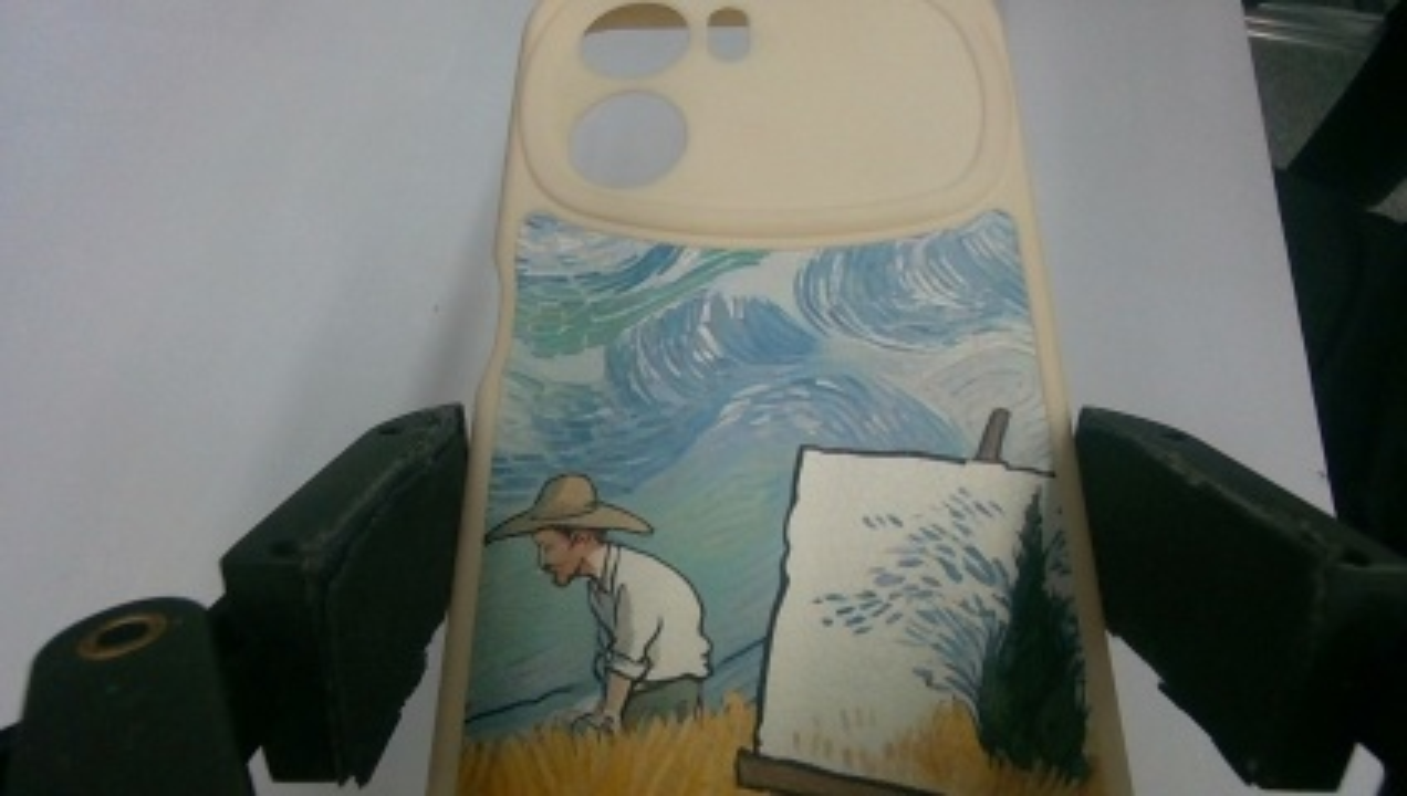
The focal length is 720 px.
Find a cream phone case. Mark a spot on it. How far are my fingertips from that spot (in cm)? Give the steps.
Where the fingertips would meet: at (765, 445), depth ≈ 11.4 cm
Cream phone case: at (778, 605), depth ≈ 7.9 cm
Ahead = object depth - fingertip depth = 7.9 - 11.4 = -3.5 cm
Right of the fingertips ≈ -0.1 cm
Down from the fingertips ≈ 1.5 cm
Straight-line distance = √(ahead² + right² + down²) = √((-3.5)² + (-0.1)² + 1.5²) = 3.8 cm
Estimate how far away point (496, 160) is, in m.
0.236
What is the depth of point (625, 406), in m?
0.087
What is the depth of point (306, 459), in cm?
19.5
